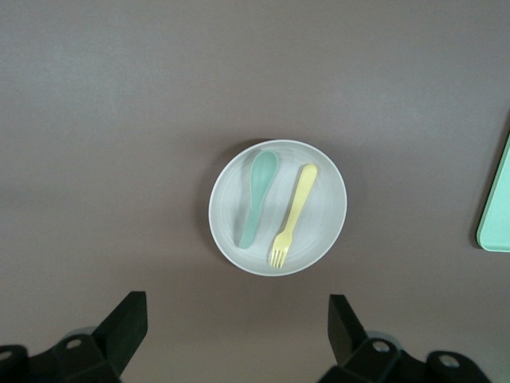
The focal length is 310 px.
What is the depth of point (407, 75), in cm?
44.8
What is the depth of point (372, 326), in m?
0.553
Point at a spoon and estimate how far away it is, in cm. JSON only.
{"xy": [264, 167], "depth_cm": 42.3}
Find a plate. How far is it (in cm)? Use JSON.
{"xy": [321, 219], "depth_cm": 47.1}
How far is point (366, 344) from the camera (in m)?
0.108
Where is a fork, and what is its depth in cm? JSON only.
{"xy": [282, 242], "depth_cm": 46.5}
